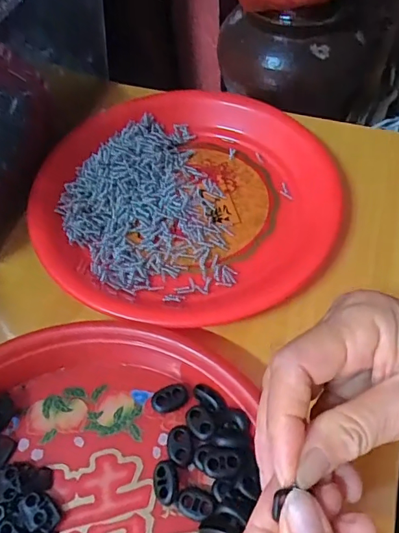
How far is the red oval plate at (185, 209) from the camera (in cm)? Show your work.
Endpoints: (26, 213), (343, 213)
Physical size ≈ 25.2 cm
Size in the image = 343 − 26 = 317 px
Focal length ≈ 470 px
Distance from the camera = focal length × physical size ÷ size in the image = 470 × 25.2 ÷ 317 = 37.4 cm
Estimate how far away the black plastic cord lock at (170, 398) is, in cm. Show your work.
Endpoints: (152, 406), (188, 391)
Physical size ≈ 2.4 cm
Size in the image = √((188 − 152)² + (406 − 391)²) = 39 px
Distance from the camera = focal length × physical size ÷ size in the image = 470 × 2.4 ÷ 39 = 28.9 cm
